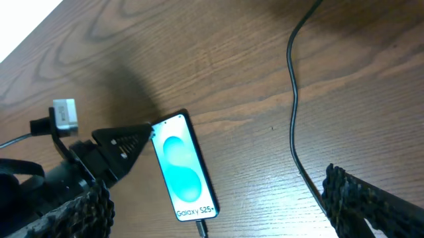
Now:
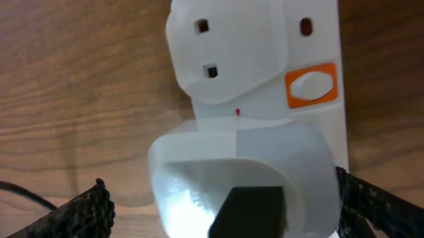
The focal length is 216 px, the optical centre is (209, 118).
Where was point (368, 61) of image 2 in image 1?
out of view
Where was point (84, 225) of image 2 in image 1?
on the gripper
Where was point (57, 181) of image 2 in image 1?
[278, 80]
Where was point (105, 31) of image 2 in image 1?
out of view
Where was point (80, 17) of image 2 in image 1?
out of view
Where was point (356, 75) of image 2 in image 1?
out of view
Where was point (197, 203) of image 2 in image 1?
out of view
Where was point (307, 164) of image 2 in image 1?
out of view
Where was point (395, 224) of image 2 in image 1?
on the gripper
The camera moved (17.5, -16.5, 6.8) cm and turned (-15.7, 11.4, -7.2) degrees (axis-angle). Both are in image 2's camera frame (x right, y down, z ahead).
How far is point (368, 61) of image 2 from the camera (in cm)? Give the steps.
In image 1: out of view, so can't triangulate
Estimated depth ≈ 10.0 cm
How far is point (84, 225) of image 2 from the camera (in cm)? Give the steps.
In image 1: it moves with the camera, so can't triangulate
Estimated depth ≈ 8.1 cm
